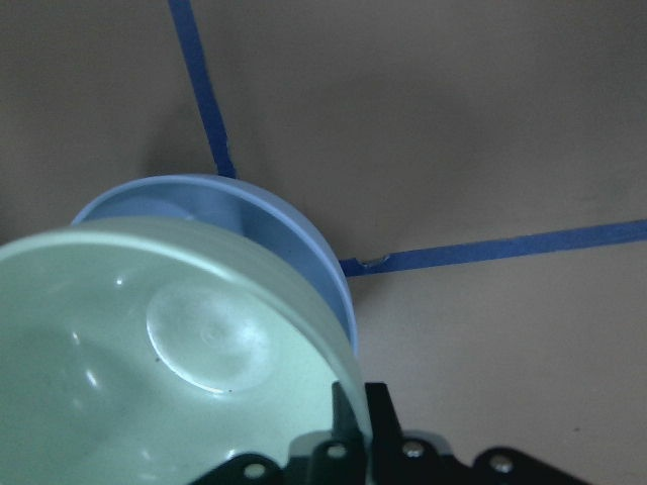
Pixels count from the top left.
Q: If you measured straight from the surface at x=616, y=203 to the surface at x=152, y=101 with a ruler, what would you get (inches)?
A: 8.5 inches
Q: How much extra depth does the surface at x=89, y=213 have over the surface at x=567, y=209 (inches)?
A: 1.3 inches
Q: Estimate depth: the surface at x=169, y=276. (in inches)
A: 6.8 inches
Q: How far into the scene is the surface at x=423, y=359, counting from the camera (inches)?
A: 9.8 inches
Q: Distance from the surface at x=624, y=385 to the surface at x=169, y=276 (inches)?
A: 8.8 inches
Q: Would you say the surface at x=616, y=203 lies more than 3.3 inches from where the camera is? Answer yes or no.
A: Yes
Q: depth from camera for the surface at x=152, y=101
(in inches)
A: 8.8 inches
